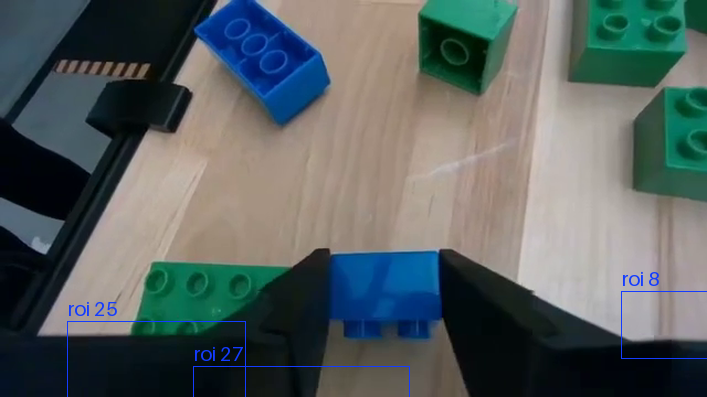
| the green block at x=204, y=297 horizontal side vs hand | left |
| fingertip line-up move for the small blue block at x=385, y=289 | 3 mm left, then 2 mm down |
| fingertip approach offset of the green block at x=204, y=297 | 5 mm |
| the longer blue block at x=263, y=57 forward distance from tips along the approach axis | 69 mm |
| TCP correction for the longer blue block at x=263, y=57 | 51 mm left, then 59 mm up |
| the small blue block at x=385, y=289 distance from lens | 98 mm |
